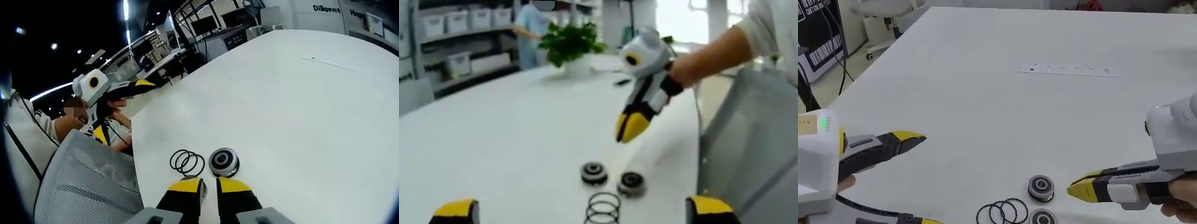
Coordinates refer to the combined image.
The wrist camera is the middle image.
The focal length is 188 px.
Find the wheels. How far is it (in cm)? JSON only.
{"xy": [593, 174], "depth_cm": 27.1}
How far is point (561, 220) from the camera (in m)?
0.214
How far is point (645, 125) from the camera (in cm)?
27.3
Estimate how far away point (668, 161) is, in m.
0.307
